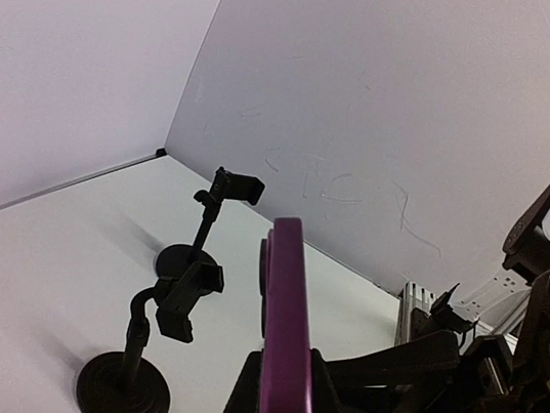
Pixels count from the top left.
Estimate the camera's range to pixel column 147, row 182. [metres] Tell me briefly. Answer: 0.760 m, roughly.
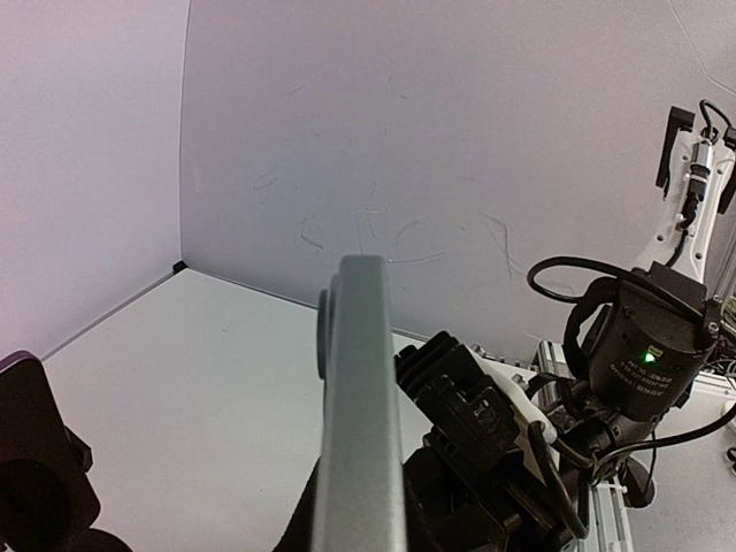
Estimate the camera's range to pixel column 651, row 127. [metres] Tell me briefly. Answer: 0.456 m, roughly.
